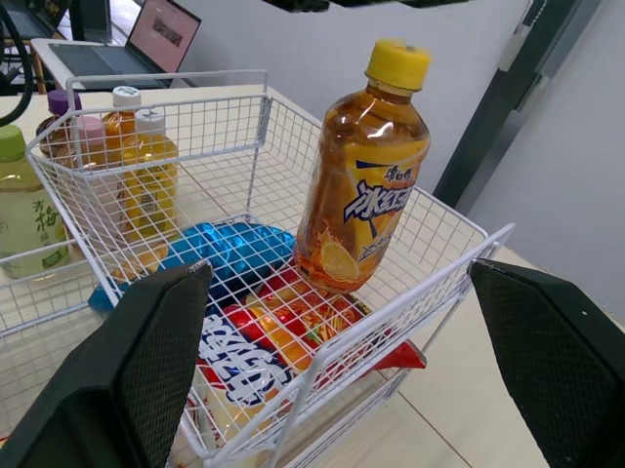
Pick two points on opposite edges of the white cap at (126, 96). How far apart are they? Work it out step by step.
True size ≈ 2.7 cm
Opposite edges: (113, 96), (140, 96)
Size in the image = 140 - 113 = 27 px
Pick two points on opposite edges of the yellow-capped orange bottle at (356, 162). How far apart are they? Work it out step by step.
True size ≈ 5.5 cm
Opposite edges: (320, 149), (413, 184)
Size in the image = √((413 - 320)² + (184 - 149)²) = 99 px
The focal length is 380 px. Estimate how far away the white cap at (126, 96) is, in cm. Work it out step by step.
Depth = focal length · true size / size in the image = 380 · 2.7 / 27 = 38.0 cm
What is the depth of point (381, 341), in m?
0.214
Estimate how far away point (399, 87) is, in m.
0.189
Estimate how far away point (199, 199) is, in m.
0.545
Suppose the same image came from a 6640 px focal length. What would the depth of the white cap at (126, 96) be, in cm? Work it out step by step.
Depth = focal length · true size / size in the image = 6640 · 2.7 / 27 = 664.0 cm
